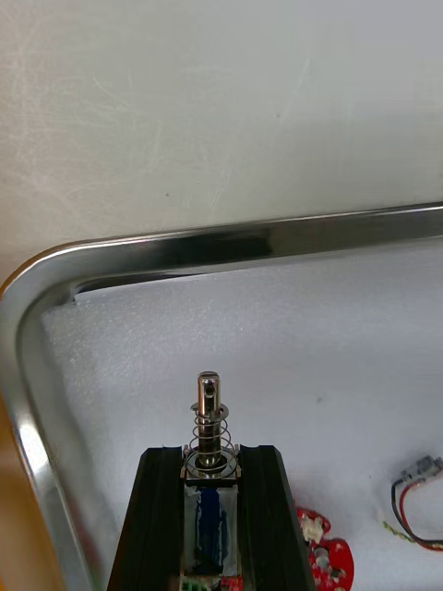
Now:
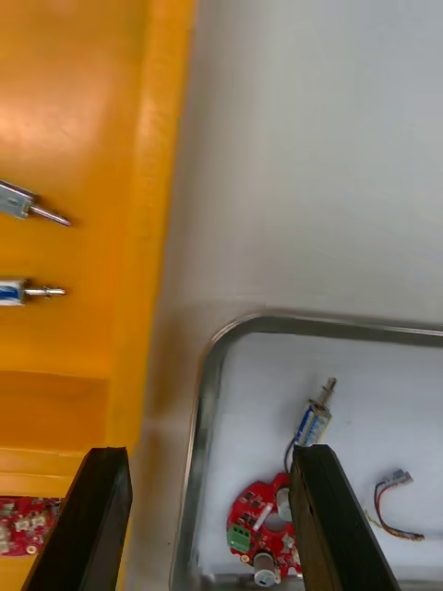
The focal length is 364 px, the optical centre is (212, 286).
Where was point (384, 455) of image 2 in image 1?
[395, 440]
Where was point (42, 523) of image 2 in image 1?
out of view
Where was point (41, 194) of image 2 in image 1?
out of view
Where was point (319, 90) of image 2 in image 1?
out of view
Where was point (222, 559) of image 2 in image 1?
out of view
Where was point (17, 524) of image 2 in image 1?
out of view
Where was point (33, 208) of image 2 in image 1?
out of view
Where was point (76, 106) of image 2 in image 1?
out of view
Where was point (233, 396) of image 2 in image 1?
[113, 397]
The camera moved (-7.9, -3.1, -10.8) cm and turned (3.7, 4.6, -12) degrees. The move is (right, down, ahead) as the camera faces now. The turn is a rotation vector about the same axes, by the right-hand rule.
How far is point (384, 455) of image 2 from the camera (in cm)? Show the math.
Same point in image 1: (395, 440)
Lens distortion: small
With the camera's turn undone = (395, 440) rotated by (-3.7, -4.6, 12) degrees = (327, 495)
Shift in x = 327 - 384 = -57 px
Pixels from centre = 327 - 212 = 115 px
Depth = (focal length * move right - pixels from centre * move ahead) / shift = (364 * (-7.9) - 115 * (-10.8)) / (-57) = (-2875.6 - (-1242)) / (-57) = -1633.6 / (-57) = 28.7 cm
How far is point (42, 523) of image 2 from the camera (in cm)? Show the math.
Same point in image 1: out of view, so can't triangulate
Estimated depth ≈ 25.5 cm
